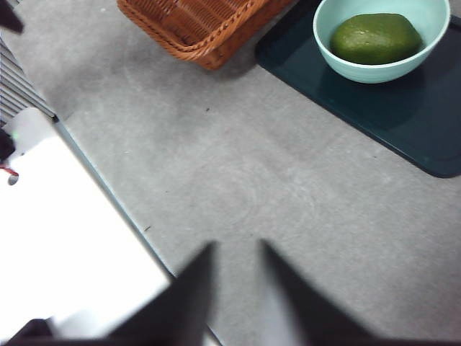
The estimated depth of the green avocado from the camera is 30.5 cm.
